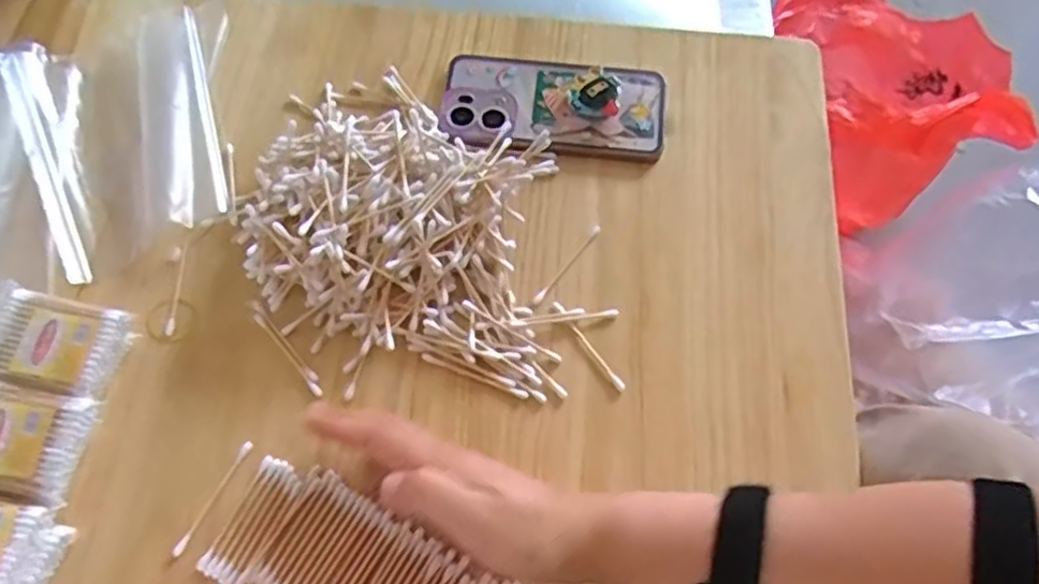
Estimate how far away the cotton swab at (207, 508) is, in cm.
44.8
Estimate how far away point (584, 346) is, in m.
0.487
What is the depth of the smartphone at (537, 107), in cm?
56.4
